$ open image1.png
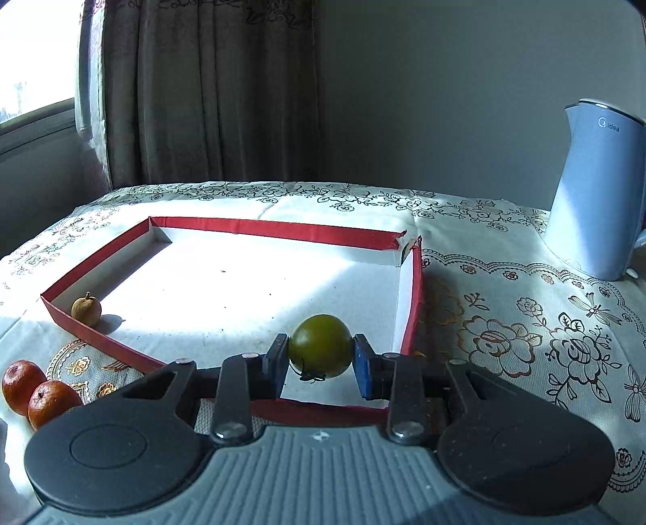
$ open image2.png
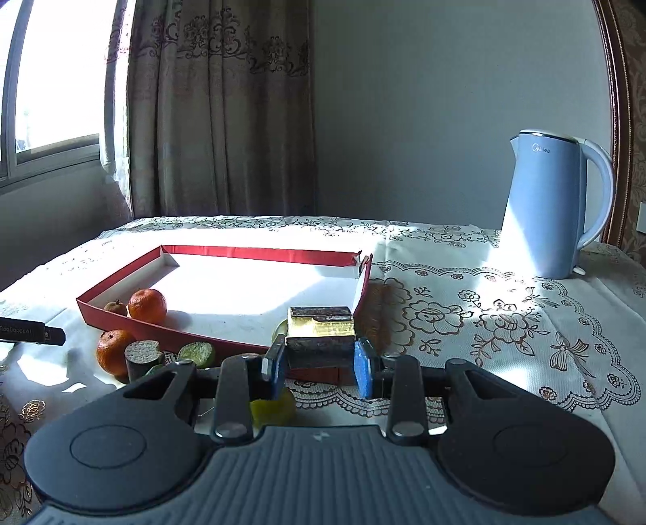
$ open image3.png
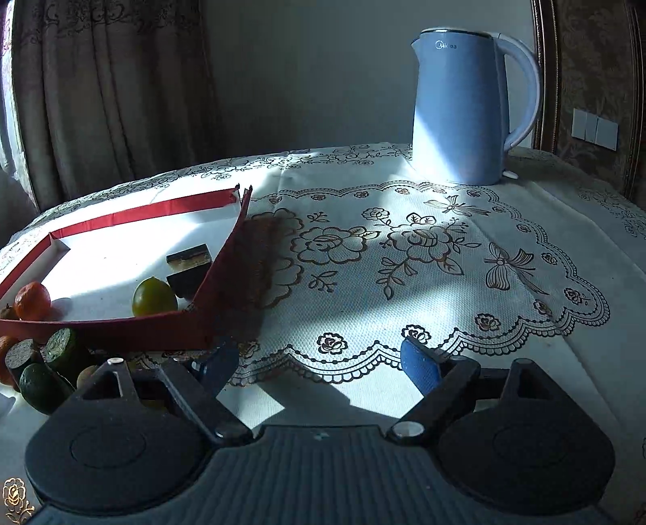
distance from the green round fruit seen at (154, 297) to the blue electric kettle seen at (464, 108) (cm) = 41.3
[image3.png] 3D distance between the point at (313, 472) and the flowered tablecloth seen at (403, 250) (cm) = 22.3
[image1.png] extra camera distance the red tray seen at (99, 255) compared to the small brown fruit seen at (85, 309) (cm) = 6.9
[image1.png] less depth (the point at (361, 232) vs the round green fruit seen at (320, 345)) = round green fruit seen at (320, 345)
